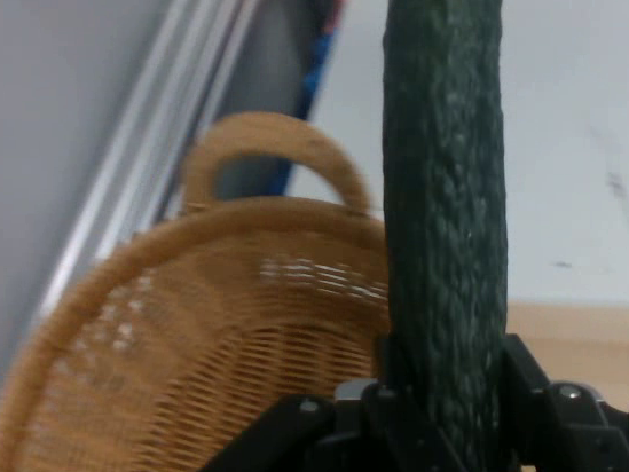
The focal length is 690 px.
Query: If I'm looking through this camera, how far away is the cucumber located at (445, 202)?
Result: about 14.5 cm
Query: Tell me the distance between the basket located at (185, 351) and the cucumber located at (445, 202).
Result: about 26.5 cm
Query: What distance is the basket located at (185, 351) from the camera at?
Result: about 38.1 cm
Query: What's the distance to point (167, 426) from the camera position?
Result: about 37.1 cm
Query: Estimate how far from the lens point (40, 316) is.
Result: about 47.6 cm
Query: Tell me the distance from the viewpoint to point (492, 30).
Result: about 15.4 cm
